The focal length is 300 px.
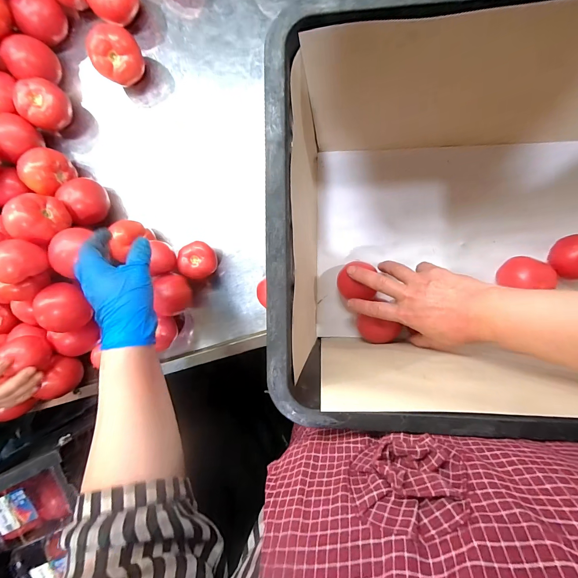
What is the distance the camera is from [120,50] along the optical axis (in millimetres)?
471

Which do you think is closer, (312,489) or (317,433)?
(312,489)

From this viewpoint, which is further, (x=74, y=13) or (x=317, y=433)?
(x=74, y=13)

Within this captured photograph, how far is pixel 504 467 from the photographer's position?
0.614ft

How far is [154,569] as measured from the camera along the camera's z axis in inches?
9.99

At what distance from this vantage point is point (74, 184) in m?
0.500

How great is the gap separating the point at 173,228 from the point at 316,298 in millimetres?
327

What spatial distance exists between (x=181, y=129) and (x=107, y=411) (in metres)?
0.467

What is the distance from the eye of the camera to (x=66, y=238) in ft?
1.462

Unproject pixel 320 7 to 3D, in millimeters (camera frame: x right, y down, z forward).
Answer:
(24, -213, 225)

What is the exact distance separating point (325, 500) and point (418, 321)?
234 mm

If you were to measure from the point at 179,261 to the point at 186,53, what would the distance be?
0.357m

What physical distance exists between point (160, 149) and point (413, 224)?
1.513ft

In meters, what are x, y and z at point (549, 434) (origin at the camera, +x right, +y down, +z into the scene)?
(0.189, 0.105, 0.218)

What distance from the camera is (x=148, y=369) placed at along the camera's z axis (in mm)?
334

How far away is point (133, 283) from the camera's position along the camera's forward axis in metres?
0.345

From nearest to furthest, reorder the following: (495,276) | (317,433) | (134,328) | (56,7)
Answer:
(317,433) < (134,328) < (495,276) < (56,7)

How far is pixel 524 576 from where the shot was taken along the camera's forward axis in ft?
0.436

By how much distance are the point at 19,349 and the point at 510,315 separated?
25.40 inches

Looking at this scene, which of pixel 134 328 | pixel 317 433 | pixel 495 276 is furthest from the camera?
pixel 495 276

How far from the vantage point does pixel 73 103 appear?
53.6 cm

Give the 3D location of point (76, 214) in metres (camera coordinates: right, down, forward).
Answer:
(-0.342, -0.122, 0.495)

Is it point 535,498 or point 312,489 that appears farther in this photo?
point 312,489
